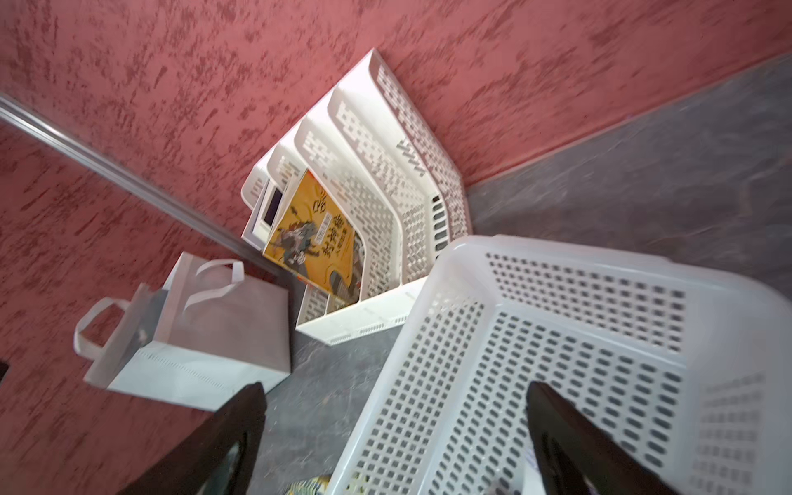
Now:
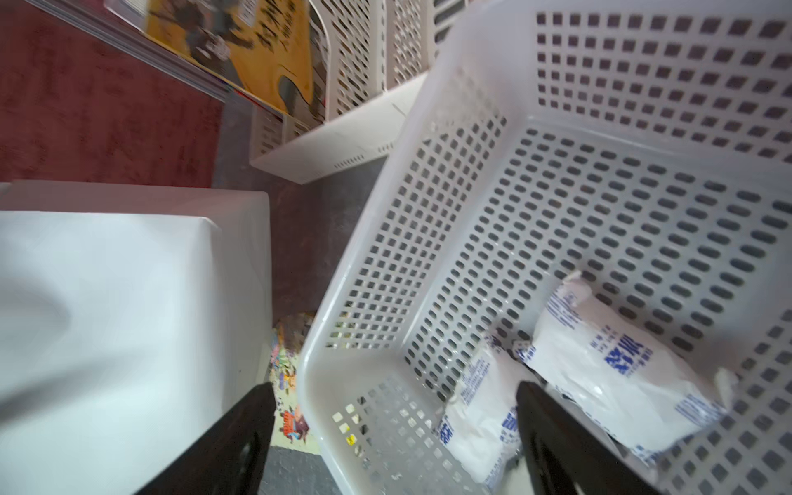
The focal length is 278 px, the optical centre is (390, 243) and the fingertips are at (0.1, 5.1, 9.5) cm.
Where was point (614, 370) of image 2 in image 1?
out of view
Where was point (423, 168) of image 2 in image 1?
[425, 338]
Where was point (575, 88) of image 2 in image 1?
[522, 290]
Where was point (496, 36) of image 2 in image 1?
[466, 261]
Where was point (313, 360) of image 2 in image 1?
out of view
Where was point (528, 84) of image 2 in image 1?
[493, 285]
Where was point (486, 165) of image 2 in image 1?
[473, 336]
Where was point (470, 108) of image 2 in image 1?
[455, 299]
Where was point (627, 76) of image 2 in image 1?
[554, 290]
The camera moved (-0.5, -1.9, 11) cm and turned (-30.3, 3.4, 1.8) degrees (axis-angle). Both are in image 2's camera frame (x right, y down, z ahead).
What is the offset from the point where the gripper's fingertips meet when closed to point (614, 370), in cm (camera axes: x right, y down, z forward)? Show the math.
In image 1: out of view, so can't triangulate
Depth by eye ≈ 17.7 cm
Right of the camera ≈ 14.3 cm
Down from the camera ≈ 7.6 cm
Offset = (right, down, depth) − fingertips = (14.3, 7.6, 17.7) − (0.1, 5.1, 9.5) = (14.2, 2.5, 8.2) cm
Between the fingers? no
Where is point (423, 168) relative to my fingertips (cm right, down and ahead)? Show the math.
In image 1: (425, 338)
Lens distortion: small, but non-square pixels can throw off triangulation
Depth by eye ≈ 22.8 cm
Right of the camera ≈ 2.7 cm
Down from the camera ≈ -5.7 cm
Offset = (right, down, depth) − fingertips = (2.7, -5.7, 22.8) − (0.1, 5.1, 9.5) = (2.6, -10.8, 13.3) cm
Between the fingers? no
